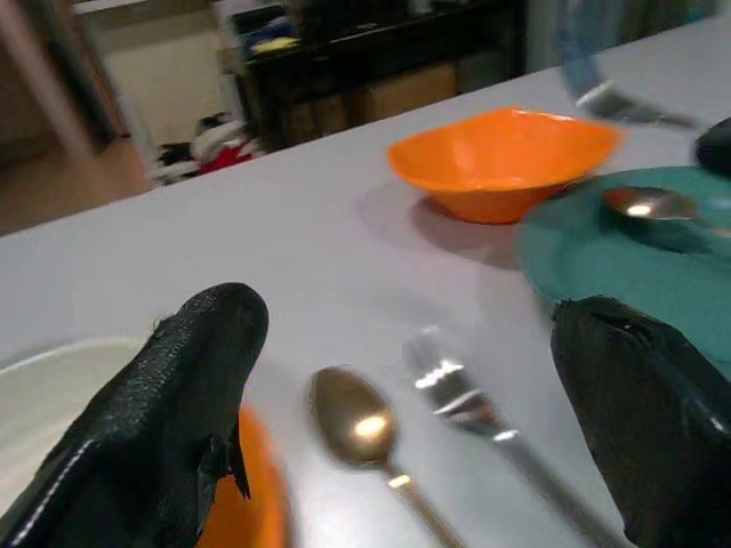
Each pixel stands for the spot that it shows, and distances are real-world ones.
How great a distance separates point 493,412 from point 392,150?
0.275 m

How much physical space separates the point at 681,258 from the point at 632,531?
29.3 centimetres

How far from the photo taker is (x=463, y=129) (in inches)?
18.65

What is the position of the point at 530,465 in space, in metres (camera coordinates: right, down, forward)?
(0.076, 0.086, 0.214)

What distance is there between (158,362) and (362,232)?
1.196ft

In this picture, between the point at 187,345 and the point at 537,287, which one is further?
the point at 537,287

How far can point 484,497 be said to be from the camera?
0.674 ft

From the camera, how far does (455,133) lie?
18.62 inches

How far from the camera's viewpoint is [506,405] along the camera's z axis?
9.59 inches

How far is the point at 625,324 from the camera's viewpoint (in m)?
0.080

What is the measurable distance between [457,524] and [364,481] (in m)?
0.047

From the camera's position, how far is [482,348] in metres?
0.279

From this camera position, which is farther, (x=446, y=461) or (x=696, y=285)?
(x=696, y=285)

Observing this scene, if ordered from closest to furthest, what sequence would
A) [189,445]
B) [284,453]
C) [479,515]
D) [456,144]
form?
[189,445]
[479,515]
[284,453]
[456,144]

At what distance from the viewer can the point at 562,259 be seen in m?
0.313

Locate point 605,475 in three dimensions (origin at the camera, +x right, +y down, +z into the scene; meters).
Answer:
(0.042, 0.035, 0.081)

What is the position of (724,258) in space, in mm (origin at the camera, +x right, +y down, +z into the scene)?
(234, -13, 298)

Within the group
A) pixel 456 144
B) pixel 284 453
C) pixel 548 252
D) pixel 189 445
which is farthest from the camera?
pixel 456 144

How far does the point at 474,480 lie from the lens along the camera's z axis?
0.697 ft

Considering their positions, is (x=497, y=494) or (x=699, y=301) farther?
(x=699, y=301)

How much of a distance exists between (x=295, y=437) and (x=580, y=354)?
19.1 cm

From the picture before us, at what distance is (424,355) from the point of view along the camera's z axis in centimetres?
28.2

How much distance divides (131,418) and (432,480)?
18.5 cm
